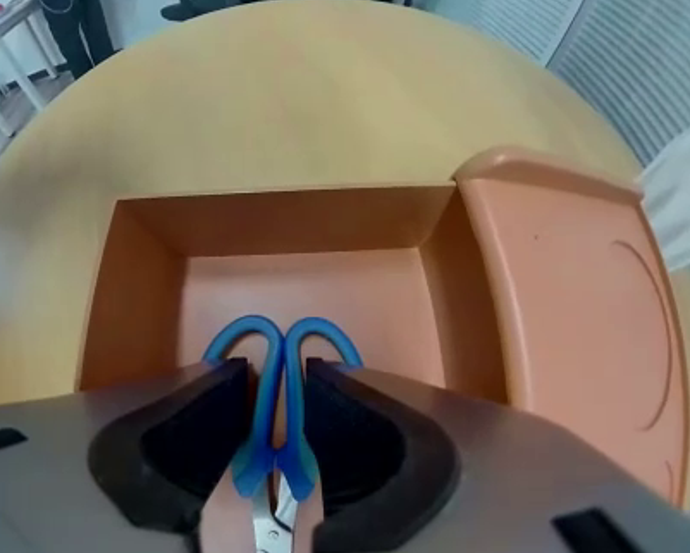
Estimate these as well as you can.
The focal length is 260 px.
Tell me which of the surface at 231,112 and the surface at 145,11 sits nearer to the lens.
The surface at 231,112.
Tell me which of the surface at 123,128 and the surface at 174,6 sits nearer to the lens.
The surface at 123,128.
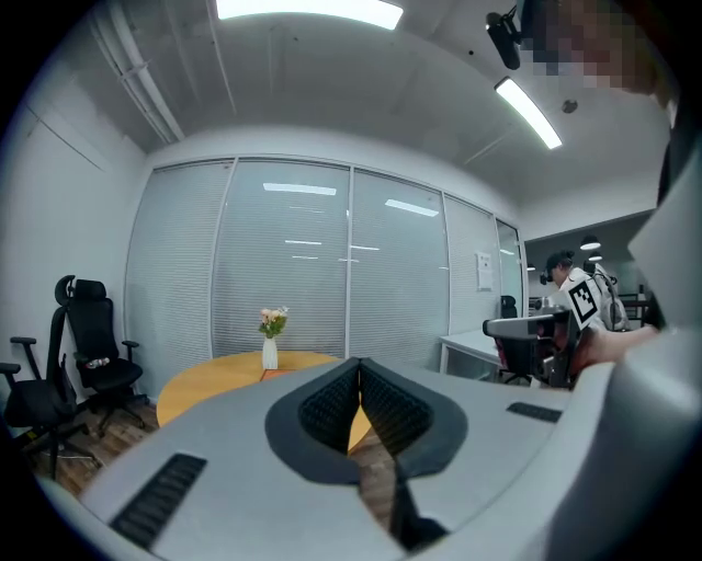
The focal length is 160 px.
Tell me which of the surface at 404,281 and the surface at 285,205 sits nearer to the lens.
The surface at 285,205.
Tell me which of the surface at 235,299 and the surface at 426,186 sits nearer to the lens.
The surface at 235,299.
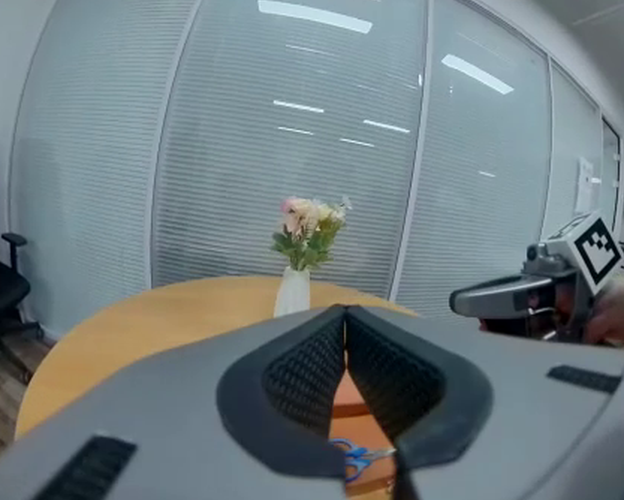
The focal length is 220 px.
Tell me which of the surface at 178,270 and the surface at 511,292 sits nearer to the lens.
The surface at 511,292.
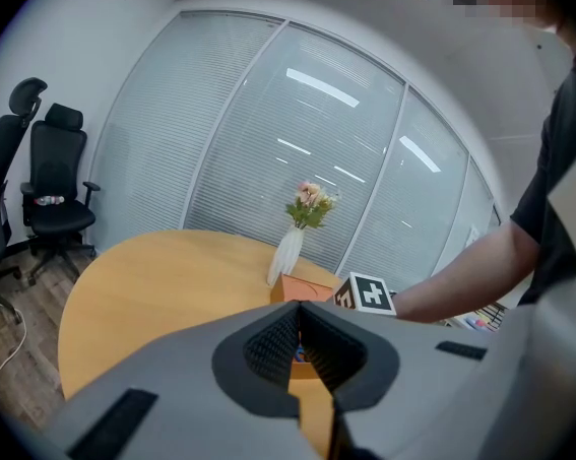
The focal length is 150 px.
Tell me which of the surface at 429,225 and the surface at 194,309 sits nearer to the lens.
The surface at 194,309.
